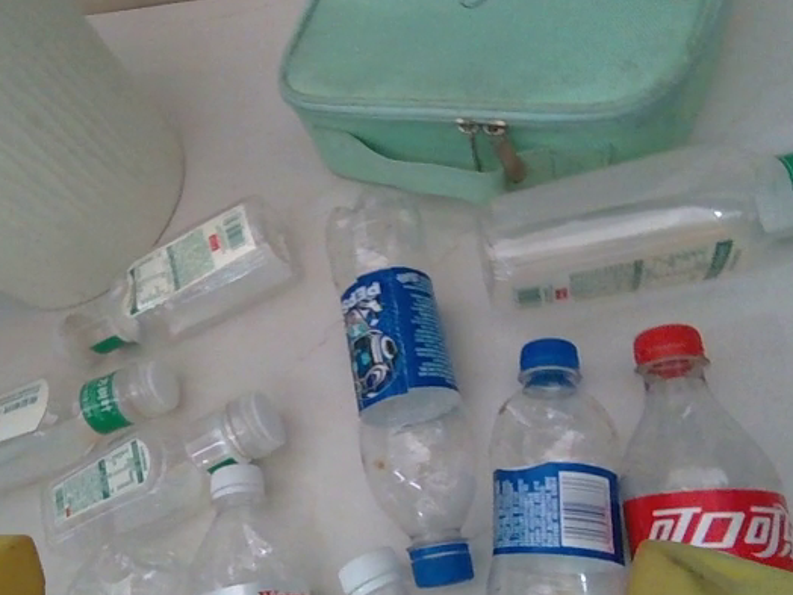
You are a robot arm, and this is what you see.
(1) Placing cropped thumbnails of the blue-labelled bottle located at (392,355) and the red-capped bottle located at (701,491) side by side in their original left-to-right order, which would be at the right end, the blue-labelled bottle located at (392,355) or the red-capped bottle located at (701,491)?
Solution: the red-capped bottle
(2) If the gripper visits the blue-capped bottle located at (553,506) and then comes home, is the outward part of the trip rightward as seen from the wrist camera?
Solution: yes
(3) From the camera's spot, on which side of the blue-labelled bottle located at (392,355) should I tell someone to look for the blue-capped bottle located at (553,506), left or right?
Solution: right
